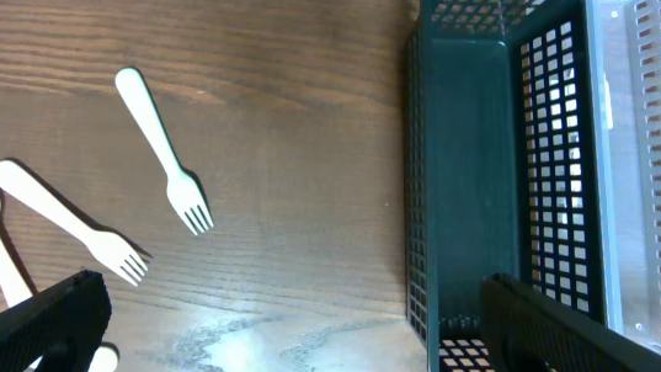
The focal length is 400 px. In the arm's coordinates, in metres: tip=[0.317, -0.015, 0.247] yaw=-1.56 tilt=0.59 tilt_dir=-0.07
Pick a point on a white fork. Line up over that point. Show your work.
White fork: pixel (185, 196)
Where the gripper would land: (270, 229)
Error right in the image ≈ -0.074 m
Error up in the image ≈ 0.027 m
Image right, in the arm's axes = (cos(yaw), sin(yaw)) = (cos(-1.56), sin(-1.56)) = (0.011, -1.000)
Image up, in the arm's axes = (-sin(yaw), cos(yaw)) = (1.000, 0.011)
Move = error right × image right + error up × image up = -0.074 × (0.011, -1.000) + 0.027 × (1.000, 0.011) = (0.026, 0.074) m
New position = tip + move = (0.317, -0.015) + (0.026, 0.074) = (0.343, 0.059) m
Length of the move = √(0.026² + 0.074²) = 0.078 m
Lined up to begin with (within 0.02 m)? 0.078 ≥ 0.02, so no
